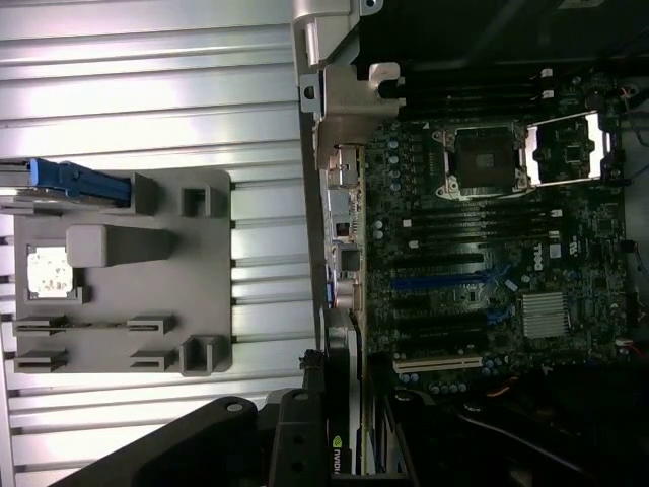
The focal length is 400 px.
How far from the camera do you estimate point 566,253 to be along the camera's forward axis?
1.311 feet

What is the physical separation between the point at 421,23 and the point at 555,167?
0.667 ft

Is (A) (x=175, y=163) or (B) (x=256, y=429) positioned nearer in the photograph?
(B) (x=256, y=429)

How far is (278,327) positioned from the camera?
41.4cm

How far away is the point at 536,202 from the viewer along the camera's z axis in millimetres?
395

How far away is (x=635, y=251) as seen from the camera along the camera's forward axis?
37.8 cm

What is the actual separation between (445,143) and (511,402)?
24.9 centimetres

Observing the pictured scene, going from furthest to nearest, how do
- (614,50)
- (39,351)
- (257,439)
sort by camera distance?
(39,351) > (614,50) > (257,439)

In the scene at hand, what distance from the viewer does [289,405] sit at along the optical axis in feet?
0.34

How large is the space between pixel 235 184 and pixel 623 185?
389mm

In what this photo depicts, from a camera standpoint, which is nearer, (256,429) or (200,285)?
(256,429)

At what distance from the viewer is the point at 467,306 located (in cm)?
39.9

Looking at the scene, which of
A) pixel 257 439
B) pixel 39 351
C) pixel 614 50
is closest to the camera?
pixel 257 439

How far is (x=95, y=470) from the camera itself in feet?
0.24

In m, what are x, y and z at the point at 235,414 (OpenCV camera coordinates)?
(-0.021, 0.040, 0.096)

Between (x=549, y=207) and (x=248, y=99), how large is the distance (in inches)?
12.66

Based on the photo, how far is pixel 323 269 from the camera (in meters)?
0.40

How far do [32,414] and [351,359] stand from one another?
1.442 ft

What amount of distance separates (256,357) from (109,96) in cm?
30.8

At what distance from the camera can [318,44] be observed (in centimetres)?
24.6

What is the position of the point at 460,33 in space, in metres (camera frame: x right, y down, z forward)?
(0.114, -0.178, 0.329)

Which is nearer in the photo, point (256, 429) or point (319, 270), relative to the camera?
point (256, 429)

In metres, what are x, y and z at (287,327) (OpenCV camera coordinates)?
(-0.037, 0.081, 0.413)
